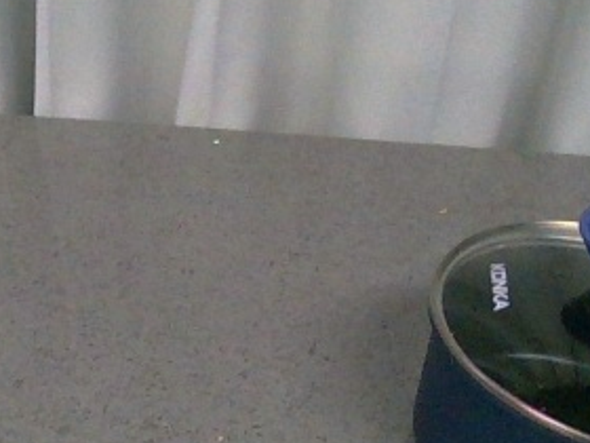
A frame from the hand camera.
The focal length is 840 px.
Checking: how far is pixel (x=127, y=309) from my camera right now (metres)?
0.510 m

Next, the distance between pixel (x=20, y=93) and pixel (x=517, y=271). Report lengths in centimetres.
50.2 cm

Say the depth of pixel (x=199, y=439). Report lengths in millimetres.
419 mm

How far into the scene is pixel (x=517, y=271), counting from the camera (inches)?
16.8 in

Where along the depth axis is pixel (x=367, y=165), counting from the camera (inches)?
28.2 in

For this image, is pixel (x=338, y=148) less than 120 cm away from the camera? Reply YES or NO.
YES

